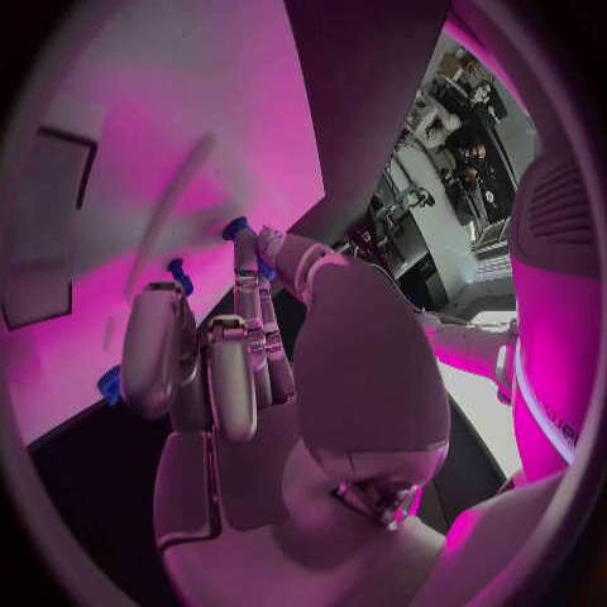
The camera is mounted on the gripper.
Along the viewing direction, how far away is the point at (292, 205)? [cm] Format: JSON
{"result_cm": 16.9}
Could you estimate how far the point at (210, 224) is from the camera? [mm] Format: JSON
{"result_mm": 99}
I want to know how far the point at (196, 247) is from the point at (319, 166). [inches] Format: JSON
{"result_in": 4.7}
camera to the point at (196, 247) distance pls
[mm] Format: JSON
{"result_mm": 106}
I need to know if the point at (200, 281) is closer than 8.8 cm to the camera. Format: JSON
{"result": false}
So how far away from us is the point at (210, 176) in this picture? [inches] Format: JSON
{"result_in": 2.8}
